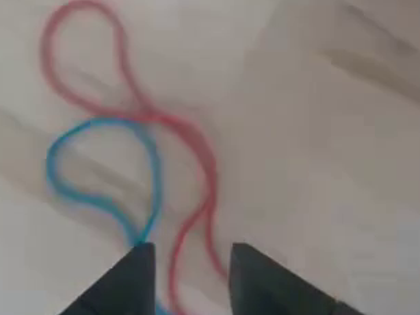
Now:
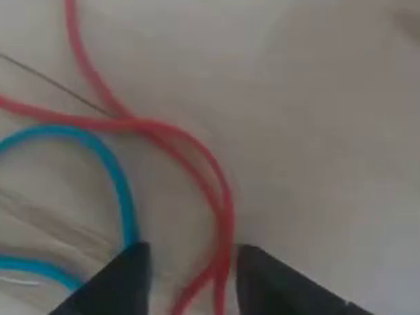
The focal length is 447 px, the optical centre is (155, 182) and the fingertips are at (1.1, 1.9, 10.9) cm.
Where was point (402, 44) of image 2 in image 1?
[333, 70]
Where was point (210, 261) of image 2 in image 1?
[203, 204]
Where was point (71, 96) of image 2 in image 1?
[121, 99]
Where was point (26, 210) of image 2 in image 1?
[93, 167]
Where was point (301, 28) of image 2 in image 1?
[263, 60]
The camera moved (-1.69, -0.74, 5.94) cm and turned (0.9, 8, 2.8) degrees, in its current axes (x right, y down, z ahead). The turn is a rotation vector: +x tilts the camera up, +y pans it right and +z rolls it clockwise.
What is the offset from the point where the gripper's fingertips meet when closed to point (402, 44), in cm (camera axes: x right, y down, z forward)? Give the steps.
Same point in image 1: (333, 70)
Lens distortion: small
Corrected for the turn = (333, 70) rotated by (-0.9, -8, -2.8) degrees = (258, 75)
Disparity in x = 258 − 402 = -144 px
Pixels from centre = 258 − 155 = 103 px
Depth = (focal length × move right − pixels from centre × move ahead) / disparity = (447 × (-1.69) − 103 × 5.94) / (-144) = (-755.43 − 611.82) / (-144) = -1367.25 / (-144) = 9.5 cm
Right of the camera = (x − centre x) × depth / focal length = (402 − 155) × 9.5 / 447 = 5.2 cm
Down from the camera = (y − centre y) × depth / focal length = (44 − 182) × 9.5 / 447 = -2.9 cm
Offset = (right, down, depth) − fingertips = (5.2, -2.9, 9.5) − (1.1, 1.9, 10.9) = (4.1, -4.8, -1.4) cm
Would closing now pinch that exact spot? no
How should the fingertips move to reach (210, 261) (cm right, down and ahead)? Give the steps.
Same point in image 1: (203, 204)
Lens distortion: small
Corrected for the turn = (203, 204) rotated by (-0.9, -8, -2.8) degrees = (142, 210)
Disparity in x = 142 − 210 = -68 px
Pixels from centre = 142 − 155 = -13 px
Depth = (focal length × move right − pixels from centre × move ahead) / disparity = (447 × (-1.69) − (-13) × 5.94) / (-68) = (-755.43 − (-77.22)) / (-68) = -678.21 / (-68) = 10.0 cm
Right of the camera = (x − centre x) × depth / focal length = (210 − 155) × 10.0 / 447 = 1.2 cm
Down from the camera = (y − centre y) × depth / focal length = (261 − 182) × 10.0 / 447 = 1.8 cm
Offset = (right, down, depth) − fingertips = (1.2, 1.8, 10.0) − (1.1, 1.9, 10.9) = (0.1, -0.1, -0.9) cm
Would closing now pinch that exact spot? yes
